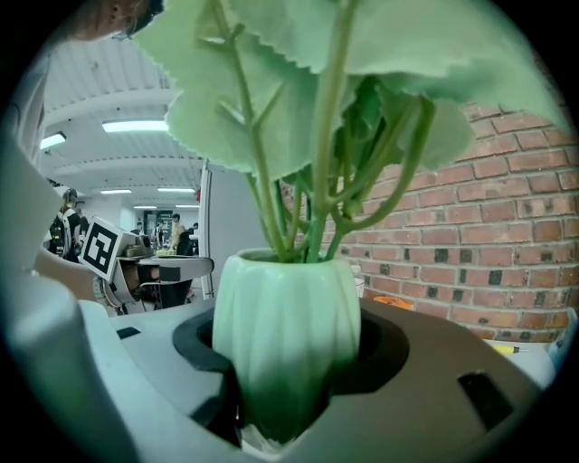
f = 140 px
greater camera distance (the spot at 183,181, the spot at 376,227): the spot at 183,181
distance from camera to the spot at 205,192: 0.780 m
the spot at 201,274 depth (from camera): 0.176 m
